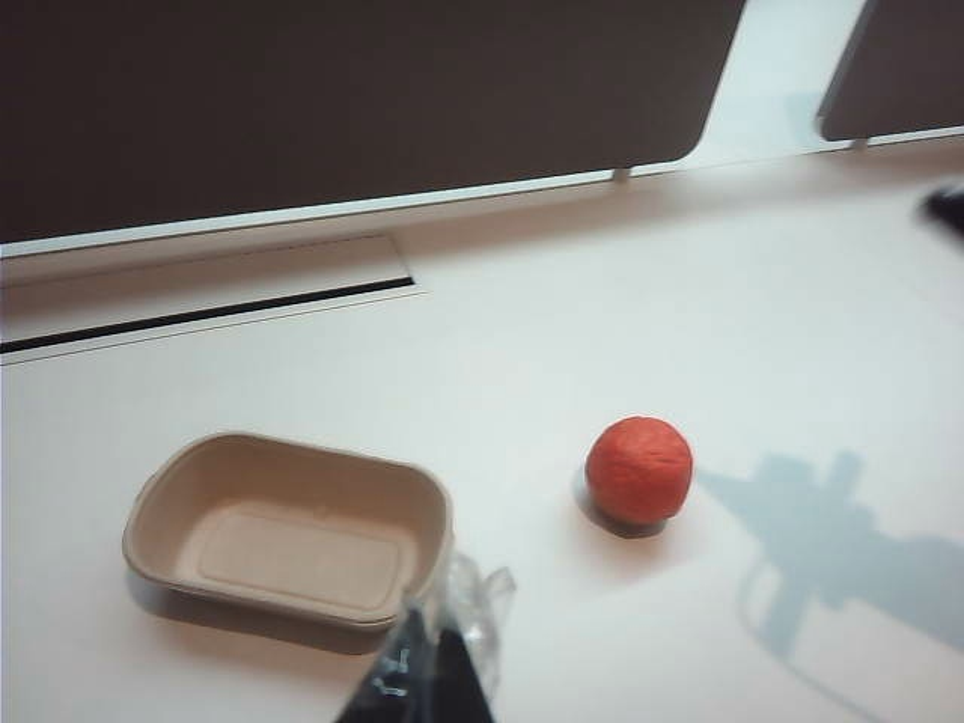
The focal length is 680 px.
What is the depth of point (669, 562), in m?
0.472
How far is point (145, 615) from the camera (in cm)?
41.5
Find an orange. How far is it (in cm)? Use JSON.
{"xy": [640, 460], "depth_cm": 45.2}
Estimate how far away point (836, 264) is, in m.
0.795
